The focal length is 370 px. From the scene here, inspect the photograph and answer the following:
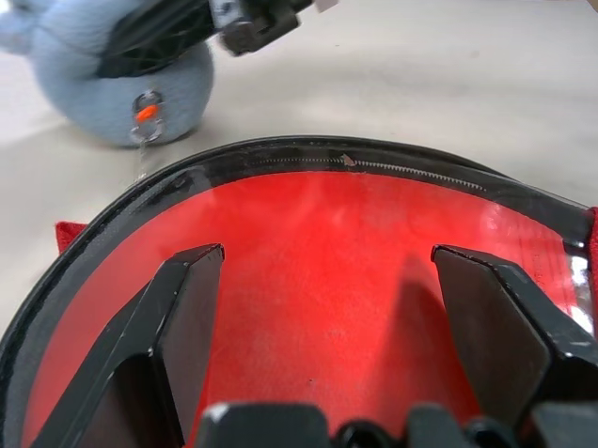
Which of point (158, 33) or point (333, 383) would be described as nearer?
point (333, 383)

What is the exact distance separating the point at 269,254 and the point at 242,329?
0.093 feet

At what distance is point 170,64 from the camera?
6.57 inches

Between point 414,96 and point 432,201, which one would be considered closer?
point 432,201

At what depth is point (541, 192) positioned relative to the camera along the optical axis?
0.140 metres

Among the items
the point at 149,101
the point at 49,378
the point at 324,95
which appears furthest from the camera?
the point at 324,95

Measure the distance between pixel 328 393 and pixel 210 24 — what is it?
0.143 meters

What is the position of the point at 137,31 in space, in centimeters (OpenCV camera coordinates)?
(-6.4, -7.7, 14.6)

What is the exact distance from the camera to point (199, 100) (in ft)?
0.620

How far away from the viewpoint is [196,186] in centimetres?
14.5

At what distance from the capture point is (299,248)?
0.415ft

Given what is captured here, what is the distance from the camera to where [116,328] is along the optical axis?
0.207 ft

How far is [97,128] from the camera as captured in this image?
17.9 centimetres

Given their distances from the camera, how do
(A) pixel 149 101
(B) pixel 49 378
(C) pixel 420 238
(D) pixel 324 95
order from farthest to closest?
(D) pixel 324 95 → (A) pixel 149 101 → (C) pixel 420 238 → (B) pixel 49 378

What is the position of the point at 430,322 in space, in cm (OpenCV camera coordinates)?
(3.7, 2.8, 10.5)

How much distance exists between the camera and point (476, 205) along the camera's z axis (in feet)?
0.462

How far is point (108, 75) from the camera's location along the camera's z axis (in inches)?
6.37

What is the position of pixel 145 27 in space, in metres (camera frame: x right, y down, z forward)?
(-0.061, -0.078, 0.145)

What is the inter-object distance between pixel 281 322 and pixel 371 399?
0.103 feet

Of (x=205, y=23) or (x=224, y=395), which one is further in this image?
(x=205, y=23)

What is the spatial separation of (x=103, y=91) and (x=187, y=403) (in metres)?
0.152

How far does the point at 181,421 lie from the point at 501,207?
129 mm

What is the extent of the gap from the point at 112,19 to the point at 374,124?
0.140m
